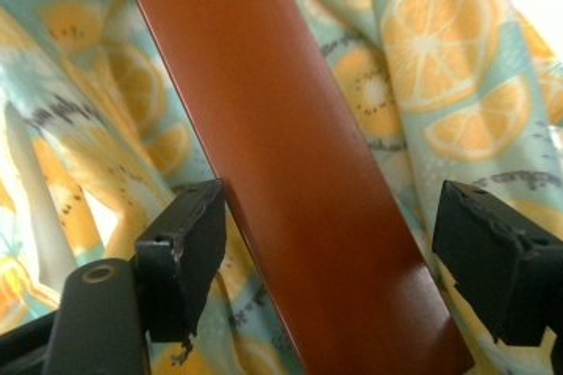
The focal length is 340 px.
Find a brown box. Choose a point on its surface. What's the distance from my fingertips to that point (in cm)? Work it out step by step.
Where the fingertips would meet: at (323, 207), depth: about 11.2 cm
Brown box: at (294, 172), depth: about 9.2 cm
Forward = object depth - fingertip depth = 9.2 - 11.2 = -2.0 cm
Right of the fingertips: about -0.9 cm
Down from the fingertips: about -1.0 cm
Distance = sqrt(forward^2 + right^2 + down^2) = sqrt((-2.0)^2 + (-0.9)^2 + (-1.0)^2) = 2.4 cm
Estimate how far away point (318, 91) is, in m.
0.095
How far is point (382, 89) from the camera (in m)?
0.168
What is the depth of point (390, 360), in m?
0.088
